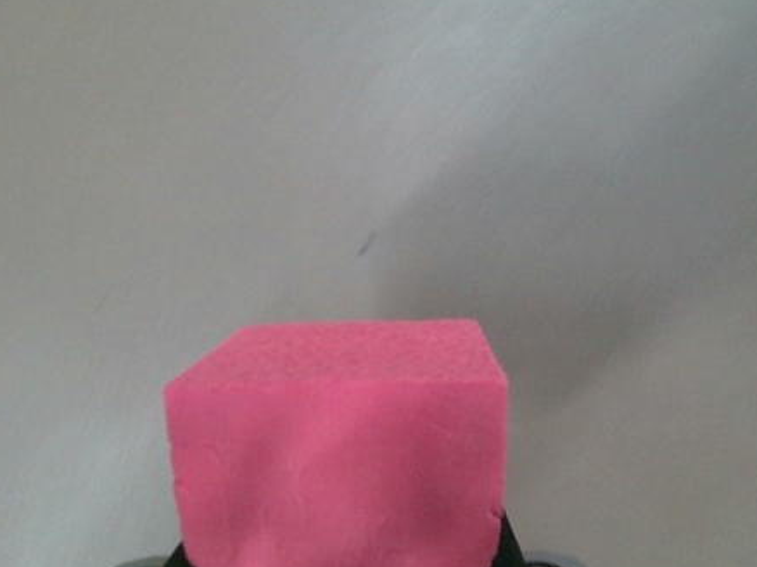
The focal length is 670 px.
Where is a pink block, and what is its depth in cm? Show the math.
Location: (339, 450)
Edge pixels: (177, 502), (502, 502)
Size in the image = 502 - 177 = 325 px
True size ≈ 5.6 cm
Distance from the camera = focal length × true size / size in the image = 670 × 5.6 / 325 = 11.5 cm
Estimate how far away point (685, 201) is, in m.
0.21
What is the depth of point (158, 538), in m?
0.23
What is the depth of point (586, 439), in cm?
22.4
